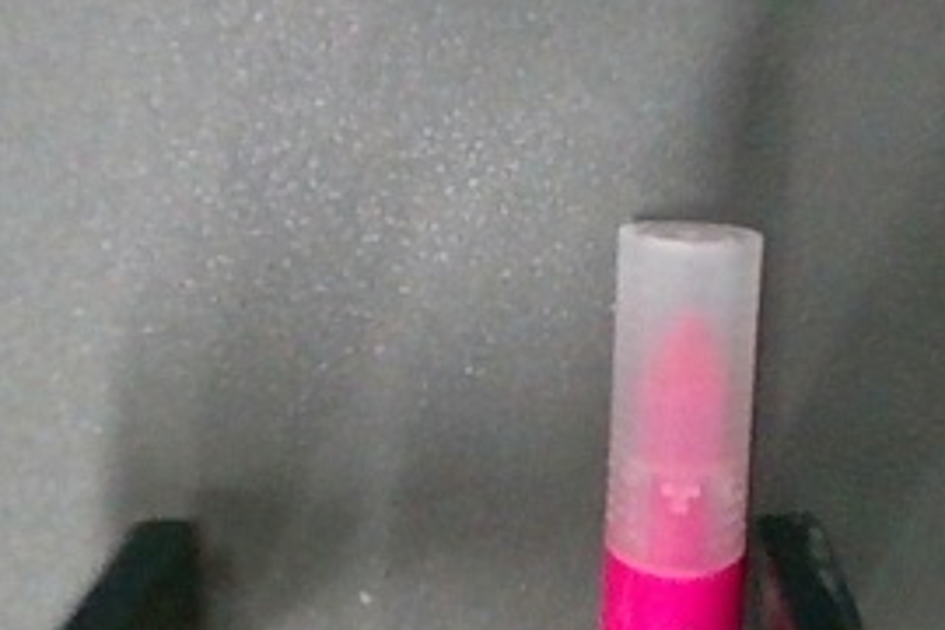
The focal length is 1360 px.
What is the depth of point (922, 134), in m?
0.143
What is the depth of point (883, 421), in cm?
14.6
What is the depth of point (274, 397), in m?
0.153
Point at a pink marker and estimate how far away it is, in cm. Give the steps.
Position in the image: (687, 281)
Endpoints: (606, 583), (742, 590)
Size in the image = sqrt((742 - 606)^2 + (590 - 583)^2) = 136 px
Real size ≈ 1.4 cm
Depth = focal length * real size / size in the image = 1360 * 1.4 / 136 = 14.0 cm
